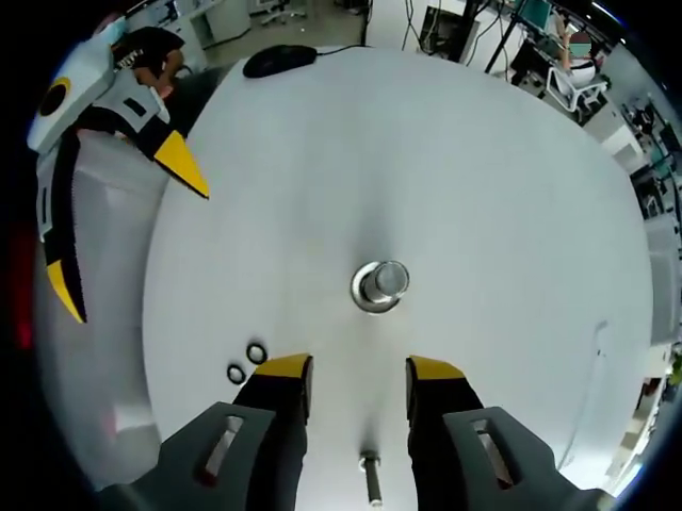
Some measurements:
If I'm looking through this camera, how far away is the spot at (389, 257)? Use mm. Just the number.
173

How far into the scene is the spot at (422, 231), counting from the camera? Use mm. Just the number.
178

Tell me how far into the scene the spot at (256, 295) sits, measured from the camera. Use mm. Just the number.
166

Check whether the distance from the camera to the spot at (334, 373) is below 100 millimetres. Return a boolean.
False

